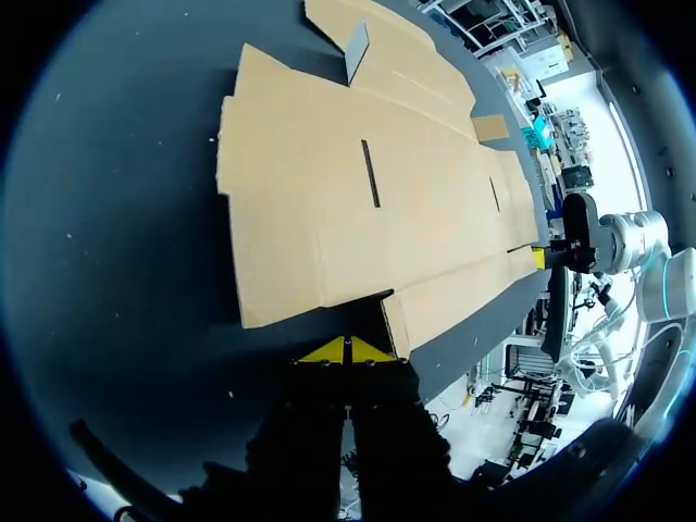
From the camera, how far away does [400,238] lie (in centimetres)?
13.2

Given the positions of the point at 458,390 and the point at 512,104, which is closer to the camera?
the point at 512,104

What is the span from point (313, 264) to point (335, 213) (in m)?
0.028

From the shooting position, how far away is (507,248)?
0.225 m

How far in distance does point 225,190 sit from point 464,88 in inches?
13.77

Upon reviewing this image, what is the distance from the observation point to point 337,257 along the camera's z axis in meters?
0.108

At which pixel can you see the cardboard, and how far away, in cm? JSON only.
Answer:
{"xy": [370, 208], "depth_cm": 12.3}

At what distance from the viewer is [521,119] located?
844 mm

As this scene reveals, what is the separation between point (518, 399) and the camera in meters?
2.498

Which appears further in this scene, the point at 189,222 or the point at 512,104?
the point at 512,104

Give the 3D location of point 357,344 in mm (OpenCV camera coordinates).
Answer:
(3, 39, 95)

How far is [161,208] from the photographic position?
69mm

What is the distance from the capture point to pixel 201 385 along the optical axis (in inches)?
2.77

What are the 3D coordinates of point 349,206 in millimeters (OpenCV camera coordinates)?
(0, -25, 115)

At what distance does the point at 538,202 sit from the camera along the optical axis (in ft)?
1.359

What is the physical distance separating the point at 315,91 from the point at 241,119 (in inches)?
2.45

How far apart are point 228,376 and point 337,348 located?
0.049 metres

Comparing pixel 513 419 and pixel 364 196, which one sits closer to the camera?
pixel 364 196
